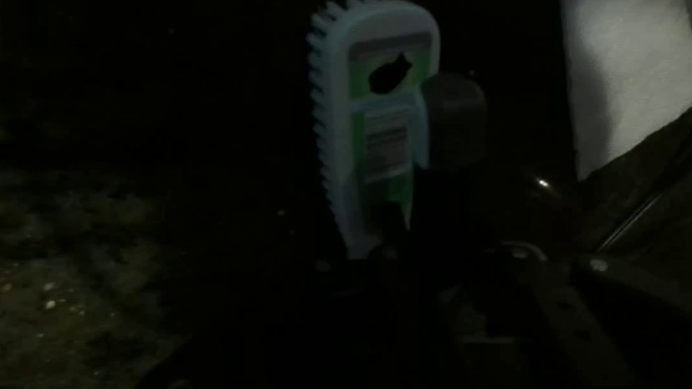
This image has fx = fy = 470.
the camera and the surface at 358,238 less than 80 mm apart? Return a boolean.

false

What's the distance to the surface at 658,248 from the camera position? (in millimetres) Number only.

348

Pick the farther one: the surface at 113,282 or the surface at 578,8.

surface at 578,8

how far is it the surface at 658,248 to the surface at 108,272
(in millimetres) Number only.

361

